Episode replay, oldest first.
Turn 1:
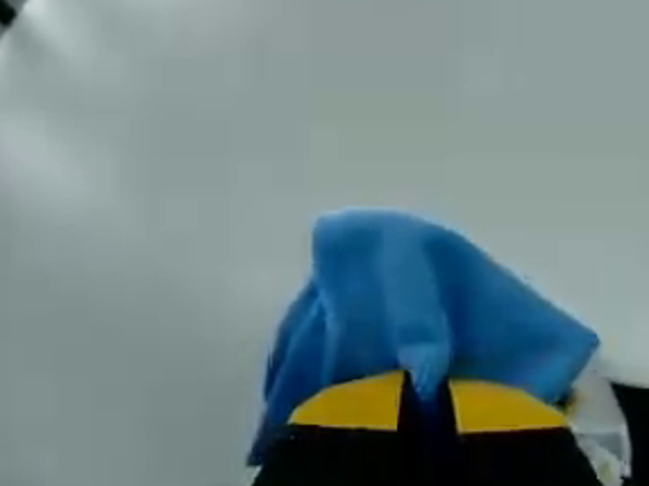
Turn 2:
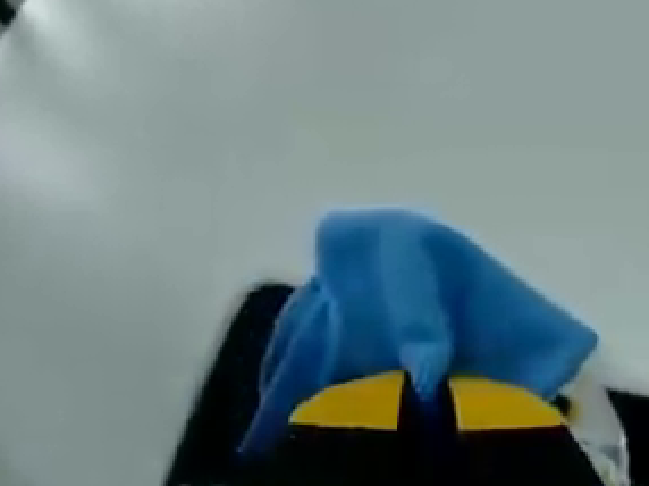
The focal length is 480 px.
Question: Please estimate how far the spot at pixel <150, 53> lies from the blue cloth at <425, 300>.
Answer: approximately 25.1 cm

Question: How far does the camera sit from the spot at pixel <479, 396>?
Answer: approximately 9.7 cm

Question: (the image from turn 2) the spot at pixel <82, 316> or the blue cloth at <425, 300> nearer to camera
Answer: the blue cloth at <425, 300>

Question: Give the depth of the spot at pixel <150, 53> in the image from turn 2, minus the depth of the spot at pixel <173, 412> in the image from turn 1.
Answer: 10.2 cm

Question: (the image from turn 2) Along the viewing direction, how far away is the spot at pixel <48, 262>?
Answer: approximately 24.7 cm

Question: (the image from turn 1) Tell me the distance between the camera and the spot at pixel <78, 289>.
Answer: approximately 22.5 cm

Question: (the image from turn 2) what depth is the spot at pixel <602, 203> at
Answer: approximately 13.5 cm

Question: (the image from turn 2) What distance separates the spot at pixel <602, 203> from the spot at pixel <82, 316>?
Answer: approximately 23.1 cm

